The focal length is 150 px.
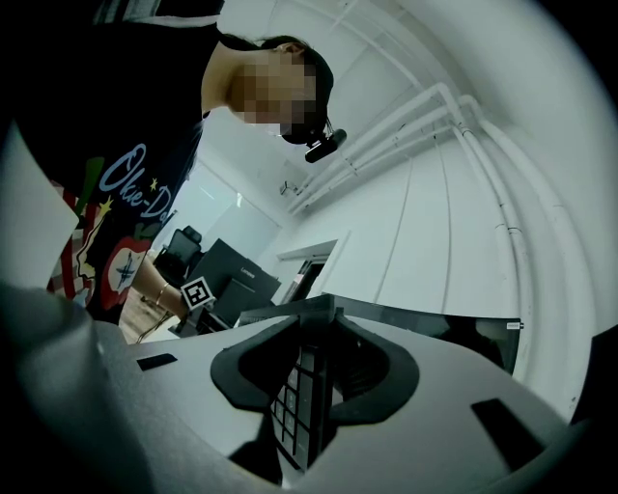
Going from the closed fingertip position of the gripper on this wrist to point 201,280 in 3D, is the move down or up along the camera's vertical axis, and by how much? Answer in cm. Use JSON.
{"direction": "down", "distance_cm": 3.9}

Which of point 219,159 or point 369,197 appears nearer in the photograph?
point 369,197

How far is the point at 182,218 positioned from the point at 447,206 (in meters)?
3.89

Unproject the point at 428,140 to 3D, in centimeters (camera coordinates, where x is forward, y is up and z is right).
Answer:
(101.9, 103.4, 110.4)

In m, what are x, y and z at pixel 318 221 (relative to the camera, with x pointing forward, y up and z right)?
(2.403, 0.410, 0.049)

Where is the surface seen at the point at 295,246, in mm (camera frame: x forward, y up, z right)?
(2390, -10, -319)

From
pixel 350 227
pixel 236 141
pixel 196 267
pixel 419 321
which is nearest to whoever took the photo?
pixel 419 321

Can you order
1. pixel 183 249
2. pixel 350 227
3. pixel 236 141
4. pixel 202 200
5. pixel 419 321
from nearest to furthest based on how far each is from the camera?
pixel 419 321 < pixel 350 227 < pixel 183 249 < pixel 202 200 < pixel 236 141

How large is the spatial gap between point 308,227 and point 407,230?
1.98 metres

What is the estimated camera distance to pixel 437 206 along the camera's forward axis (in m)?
0.66

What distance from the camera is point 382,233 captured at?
3.037ft

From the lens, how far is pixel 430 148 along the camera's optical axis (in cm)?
105.7

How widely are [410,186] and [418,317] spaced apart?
1.09m

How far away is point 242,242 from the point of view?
9.676ft

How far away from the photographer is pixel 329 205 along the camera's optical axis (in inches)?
99.18

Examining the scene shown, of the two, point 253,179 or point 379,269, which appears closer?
point 379,269

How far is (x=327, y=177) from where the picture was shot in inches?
82.71

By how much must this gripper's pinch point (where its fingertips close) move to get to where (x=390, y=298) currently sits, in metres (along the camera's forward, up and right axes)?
(0.480, -0.182, 0.342)

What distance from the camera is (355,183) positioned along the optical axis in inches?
82.98

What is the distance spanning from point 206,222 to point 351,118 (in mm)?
3324

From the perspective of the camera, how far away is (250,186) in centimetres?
314.1

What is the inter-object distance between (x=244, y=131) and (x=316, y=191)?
9.426 ft

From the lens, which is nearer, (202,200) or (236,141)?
(202,200)

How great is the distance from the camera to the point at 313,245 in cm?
177.1

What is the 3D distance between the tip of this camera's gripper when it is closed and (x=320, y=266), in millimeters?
1770

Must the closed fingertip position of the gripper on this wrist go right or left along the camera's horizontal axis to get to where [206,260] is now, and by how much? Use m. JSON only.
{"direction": "left", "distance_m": 0.579}

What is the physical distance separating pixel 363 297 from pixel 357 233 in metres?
0.59
